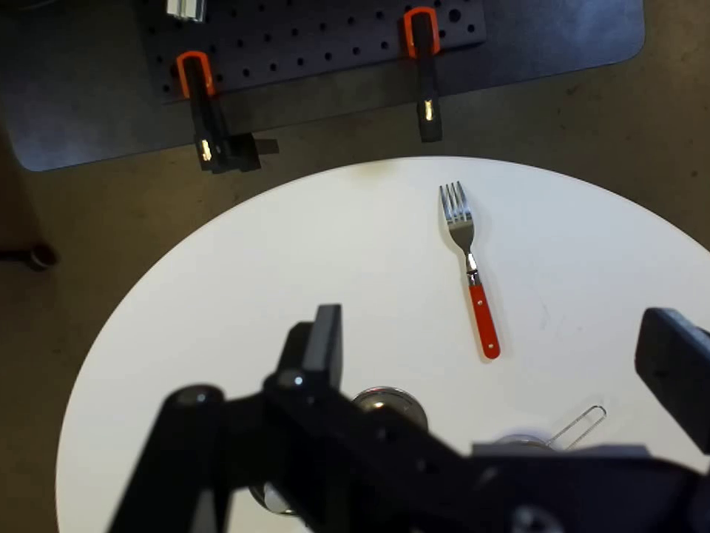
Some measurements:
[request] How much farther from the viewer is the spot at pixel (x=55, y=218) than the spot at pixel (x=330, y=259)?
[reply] Something like 87.2 centimetres.
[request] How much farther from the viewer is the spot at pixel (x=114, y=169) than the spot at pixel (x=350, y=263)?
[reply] Something like 82.4 centimetres.
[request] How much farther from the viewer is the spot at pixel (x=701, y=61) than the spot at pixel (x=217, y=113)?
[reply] Something like 66.1 centimetres.
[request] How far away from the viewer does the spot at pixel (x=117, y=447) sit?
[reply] About 66.3 centimetres.
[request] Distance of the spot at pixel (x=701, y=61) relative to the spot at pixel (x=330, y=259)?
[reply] I'd say 109.9 centimetres.
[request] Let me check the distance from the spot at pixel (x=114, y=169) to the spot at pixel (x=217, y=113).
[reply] Roughly 101.4 centimetres in a straight line.
